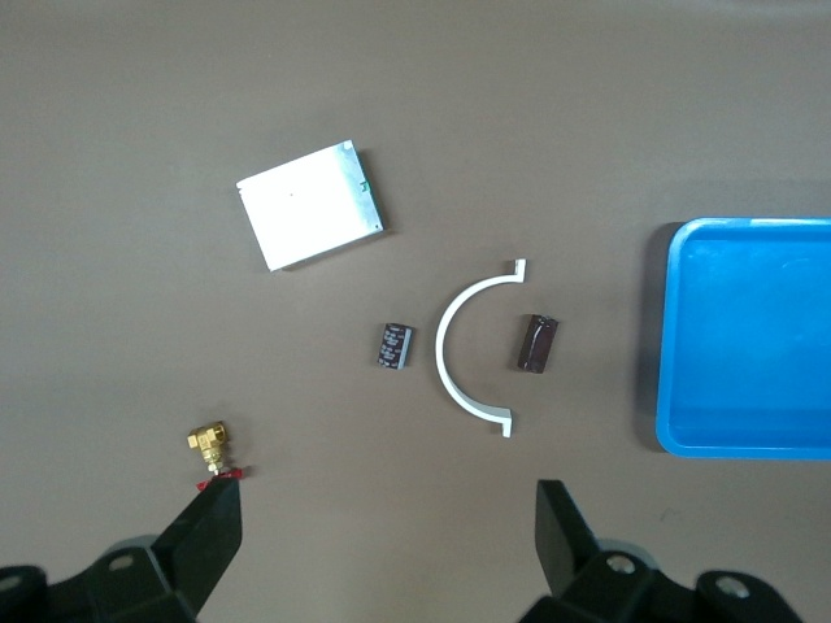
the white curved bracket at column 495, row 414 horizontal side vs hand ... right
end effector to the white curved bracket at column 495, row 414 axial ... 398 mm
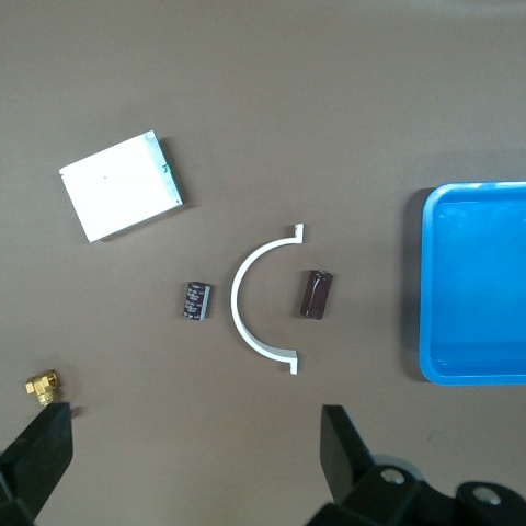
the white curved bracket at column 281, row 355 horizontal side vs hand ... right
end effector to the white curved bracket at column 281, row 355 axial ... 397 mm
